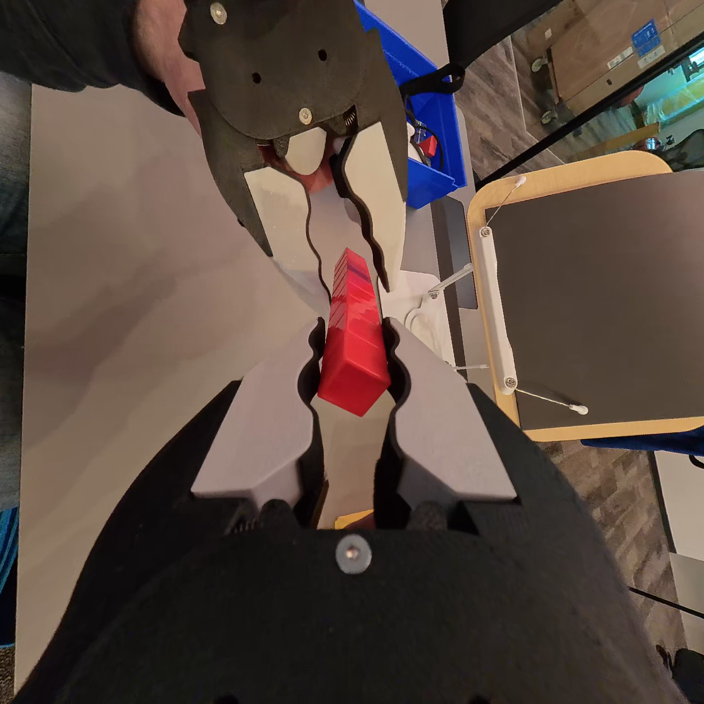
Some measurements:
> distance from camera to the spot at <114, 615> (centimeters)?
~4.6 cm
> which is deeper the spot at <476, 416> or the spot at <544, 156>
the spot at <544, 156>
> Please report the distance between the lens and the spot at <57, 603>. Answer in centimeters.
~24.2 cm
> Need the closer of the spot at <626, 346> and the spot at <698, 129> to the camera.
the spot at <626, 346>
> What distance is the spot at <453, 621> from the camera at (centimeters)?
~4.3 cm
